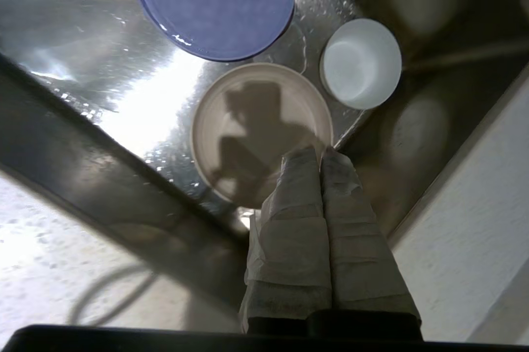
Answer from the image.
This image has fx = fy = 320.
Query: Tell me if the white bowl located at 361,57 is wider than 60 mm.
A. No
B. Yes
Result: B
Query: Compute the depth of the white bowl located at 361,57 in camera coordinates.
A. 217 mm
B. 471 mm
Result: B
